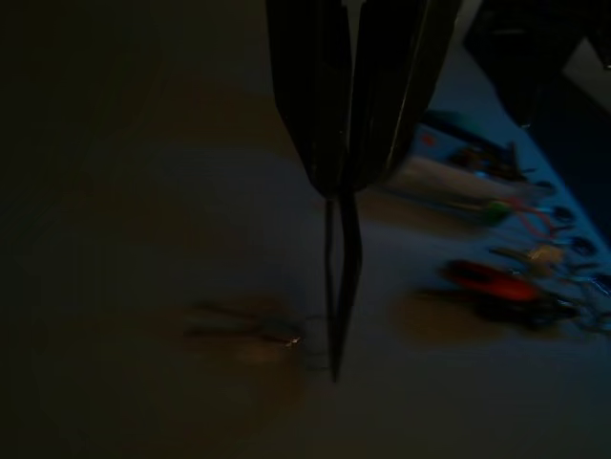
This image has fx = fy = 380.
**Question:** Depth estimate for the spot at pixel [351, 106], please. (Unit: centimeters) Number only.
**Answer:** 7.4

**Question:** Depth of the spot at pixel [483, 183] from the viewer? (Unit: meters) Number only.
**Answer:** 0.250

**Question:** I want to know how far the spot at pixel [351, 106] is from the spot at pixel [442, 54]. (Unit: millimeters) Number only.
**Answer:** 18

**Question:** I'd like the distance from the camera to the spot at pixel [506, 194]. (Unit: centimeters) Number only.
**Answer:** 25.9

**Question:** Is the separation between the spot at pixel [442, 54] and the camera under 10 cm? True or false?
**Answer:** true

